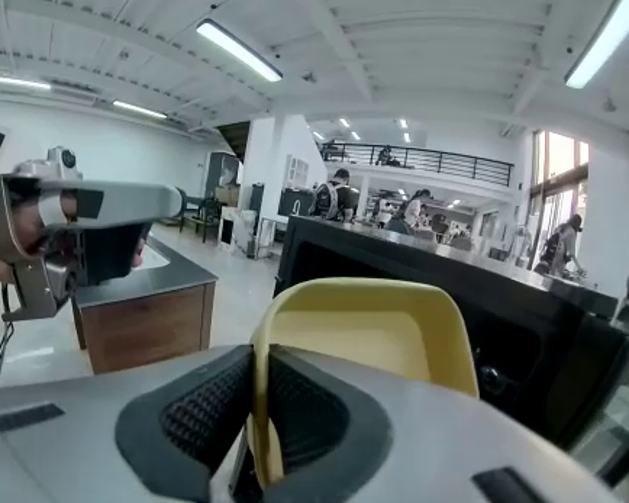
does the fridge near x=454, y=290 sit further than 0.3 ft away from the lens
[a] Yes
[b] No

[a] Yes

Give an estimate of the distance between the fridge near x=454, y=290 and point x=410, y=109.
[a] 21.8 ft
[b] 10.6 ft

[b] 10.6 ft

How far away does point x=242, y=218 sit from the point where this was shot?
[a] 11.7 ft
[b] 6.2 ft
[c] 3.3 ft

[a] 11.7 ft

